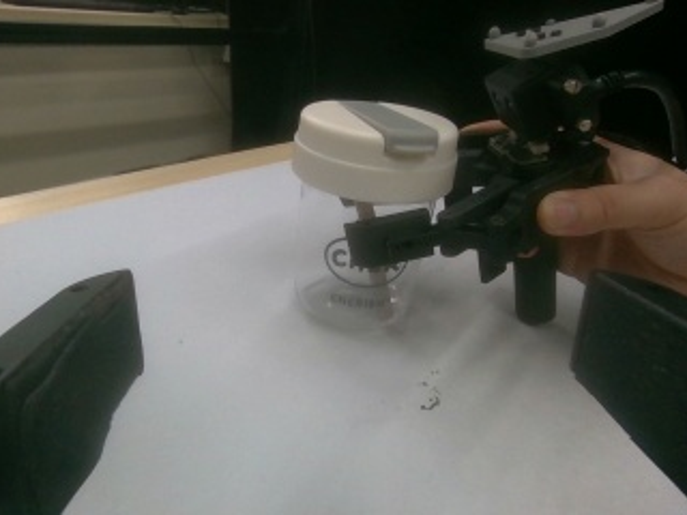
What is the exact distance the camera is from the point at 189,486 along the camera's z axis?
173 mm

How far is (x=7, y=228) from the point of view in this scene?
0.317 metres

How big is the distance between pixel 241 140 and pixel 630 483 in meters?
1.589

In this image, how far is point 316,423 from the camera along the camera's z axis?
208 millimetres

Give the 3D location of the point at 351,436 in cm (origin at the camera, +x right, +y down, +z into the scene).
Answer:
(0.3, 7.9, 20.5)

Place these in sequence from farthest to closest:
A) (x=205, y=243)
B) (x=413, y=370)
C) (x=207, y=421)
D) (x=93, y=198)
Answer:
(x=93, y=198), (x=205, y=243), (x=413, y=370), (x=207, y=421)

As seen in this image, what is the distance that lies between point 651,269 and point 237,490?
0.728ft

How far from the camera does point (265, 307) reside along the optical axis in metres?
0.279

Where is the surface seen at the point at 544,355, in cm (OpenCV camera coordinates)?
(11.4, 5.6, 27.5)

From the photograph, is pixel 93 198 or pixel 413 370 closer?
pixel 413 370

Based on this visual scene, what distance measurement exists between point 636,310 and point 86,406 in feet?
0.300

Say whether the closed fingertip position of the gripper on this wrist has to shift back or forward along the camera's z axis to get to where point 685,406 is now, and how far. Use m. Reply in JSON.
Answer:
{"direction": "back", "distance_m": 0.040}

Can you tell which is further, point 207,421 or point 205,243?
point 205,243

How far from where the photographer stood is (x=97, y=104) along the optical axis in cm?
141.5

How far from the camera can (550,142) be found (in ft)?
0.749

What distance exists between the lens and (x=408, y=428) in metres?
0.214

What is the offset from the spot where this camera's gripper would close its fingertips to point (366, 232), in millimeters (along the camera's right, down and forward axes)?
(9, -19, 102)

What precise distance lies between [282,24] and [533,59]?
1257 millimetres

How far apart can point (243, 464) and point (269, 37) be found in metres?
1.378

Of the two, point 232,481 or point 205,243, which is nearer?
point 232,481

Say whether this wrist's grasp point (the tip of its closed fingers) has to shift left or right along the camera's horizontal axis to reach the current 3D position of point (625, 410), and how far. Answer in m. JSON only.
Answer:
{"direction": "right", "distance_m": 0.048}

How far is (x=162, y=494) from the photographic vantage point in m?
0.168

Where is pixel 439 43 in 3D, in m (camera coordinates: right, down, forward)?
(0.176, -0.398, 0.881)

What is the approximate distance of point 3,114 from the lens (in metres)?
1.217

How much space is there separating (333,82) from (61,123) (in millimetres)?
848

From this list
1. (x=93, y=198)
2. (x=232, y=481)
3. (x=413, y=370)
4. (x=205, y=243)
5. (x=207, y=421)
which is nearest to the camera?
(x=232, y=481)

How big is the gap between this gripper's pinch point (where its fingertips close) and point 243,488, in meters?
0.109
